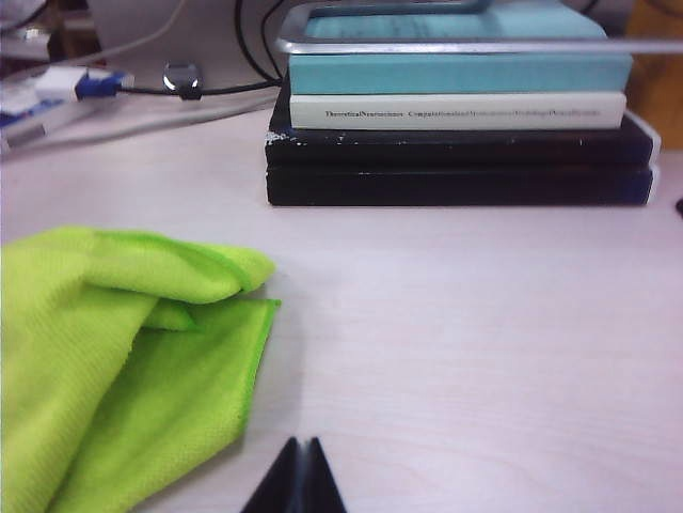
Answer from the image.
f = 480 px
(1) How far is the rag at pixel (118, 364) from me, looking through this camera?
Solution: 20.0 cm.
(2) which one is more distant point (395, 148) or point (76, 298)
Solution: Point (395, 148).
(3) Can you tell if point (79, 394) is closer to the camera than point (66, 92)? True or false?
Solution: True.
